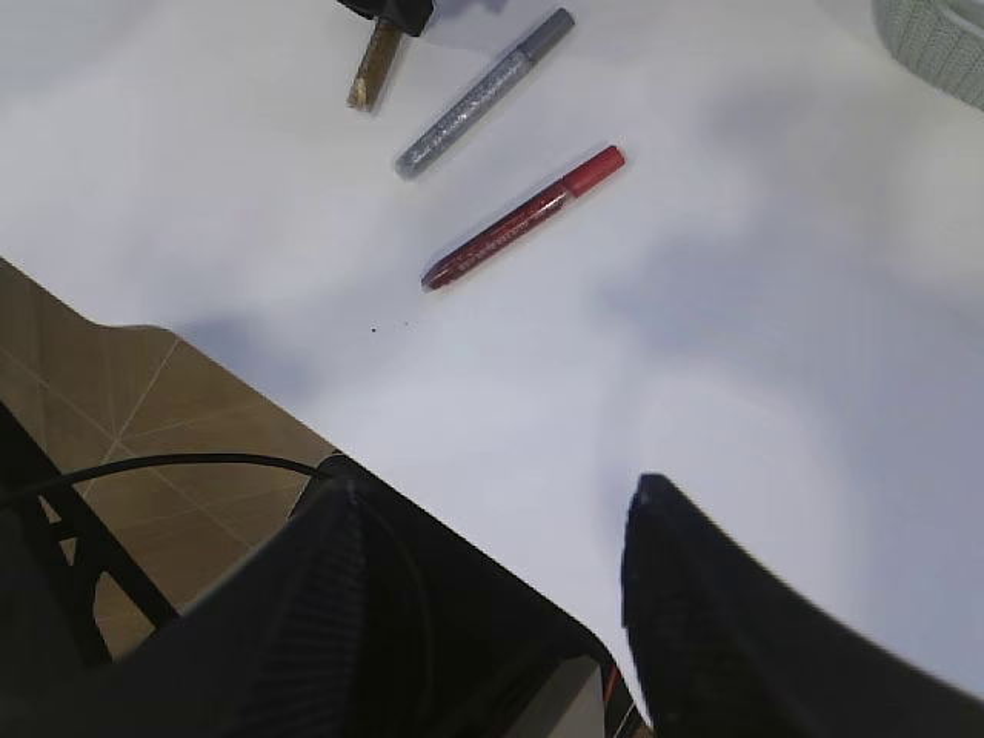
* **finger-to-silver glitter glue gap:** 35.5 centimeters.
